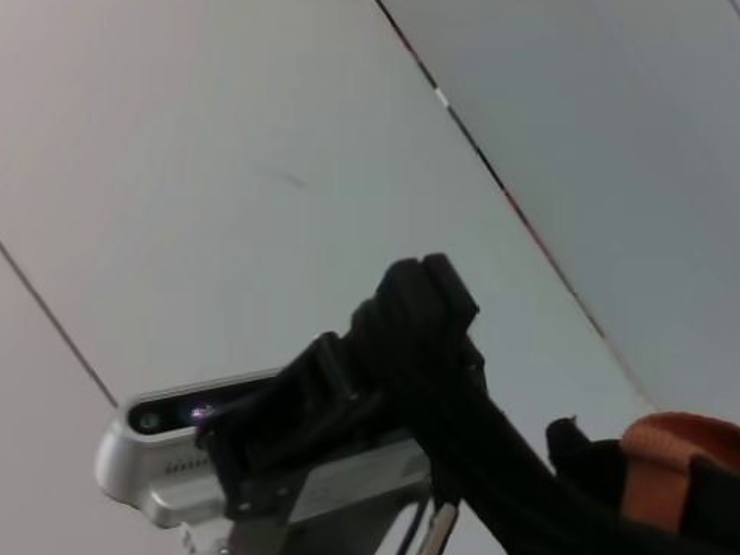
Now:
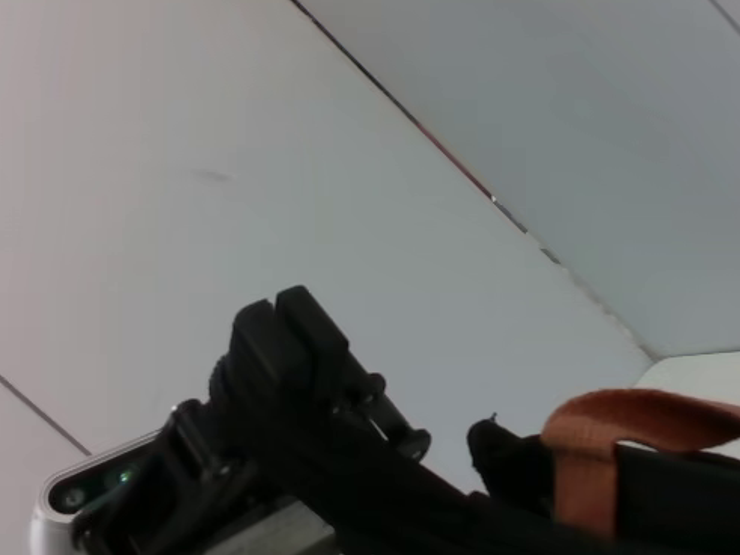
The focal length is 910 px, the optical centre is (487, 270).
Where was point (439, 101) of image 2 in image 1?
[519, 154]
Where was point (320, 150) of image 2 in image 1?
[398, 174]
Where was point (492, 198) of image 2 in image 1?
[547, 255]
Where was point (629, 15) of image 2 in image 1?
[722, 110]
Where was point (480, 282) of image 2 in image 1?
[518, 332]
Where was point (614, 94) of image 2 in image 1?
[690, 179]
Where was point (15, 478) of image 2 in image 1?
[46, 417]
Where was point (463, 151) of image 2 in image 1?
[530, 205]
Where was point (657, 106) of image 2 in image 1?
[729, 199]
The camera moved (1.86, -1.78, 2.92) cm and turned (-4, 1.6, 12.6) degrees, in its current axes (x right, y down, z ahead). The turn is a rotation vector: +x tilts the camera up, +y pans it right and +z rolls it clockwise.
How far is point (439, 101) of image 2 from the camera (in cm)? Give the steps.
In image 1: (519, 154)
Lens distortion: small
Corrected for the turn = (519, 154) rotated by (4, -1.6, -12.6) degrees = (461, 88)
Parallax in x = 461 - 439 = 22 px
Pixels from centre = 461 - 487 = -26 px
Depth = (focal length · move right - pixels from centre · move ahead) / parallax = (910 · 1.86 - (-26) · 2.92) / 22 = (1692.6 - (-75.92)) / 22 = 1768.52 / 22 = 80.4 cm
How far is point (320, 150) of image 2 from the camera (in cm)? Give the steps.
In image 1: (398, 174)
Lens distortion: small
Corrected for the turn = (398, 174) rotated by (4, -1.6, -12.6) degrees = (345, 134)
Parallax in x = 345 - 320 = 25 px
Pixels from centre = 345 - 487 = -142 px
Depth = (focal length · move right - pixels from centre · move ahead) / parallax = (910 · 1.86 - (-142) · 2.92) / 25 = (1692.6 - (-414.64)) / 25 = 2107.24 / 25 = 84.3 cm
